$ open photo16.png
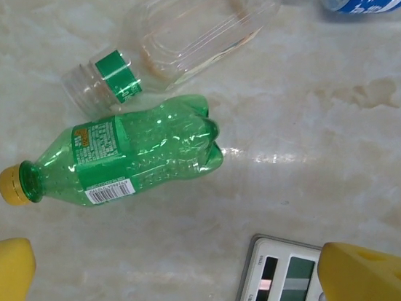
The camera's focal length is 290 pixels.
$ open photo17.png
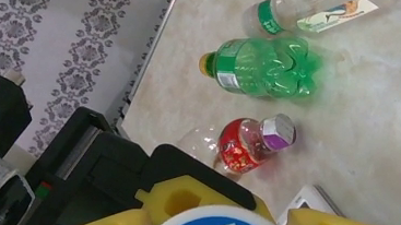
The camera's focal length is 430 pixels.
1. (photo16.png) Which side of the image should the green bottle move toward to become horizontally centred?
Right.
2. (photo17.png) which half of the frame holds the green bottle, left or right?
Right.
